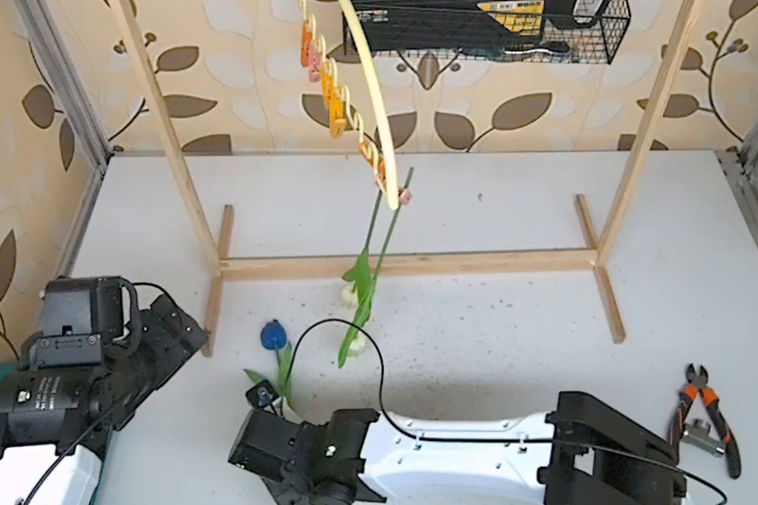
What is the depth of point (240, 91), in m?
1.160
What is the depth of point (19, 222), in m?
1.015
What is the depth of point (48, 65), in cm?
109.0
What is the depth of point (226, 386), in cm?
79.6
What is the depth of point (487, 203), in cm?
116.5
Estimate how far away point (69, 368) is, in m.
0.542
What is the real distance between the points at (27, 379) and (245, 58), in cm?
71.9
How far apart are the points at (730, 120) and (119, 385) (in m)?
1.104
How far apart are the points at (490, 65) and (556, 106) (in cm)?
14.4
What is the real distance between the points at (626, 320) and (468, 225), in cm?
28.8
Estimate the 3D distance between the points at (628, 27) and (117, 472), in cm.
87.1
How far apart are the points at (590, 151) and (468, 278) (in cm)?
37.6
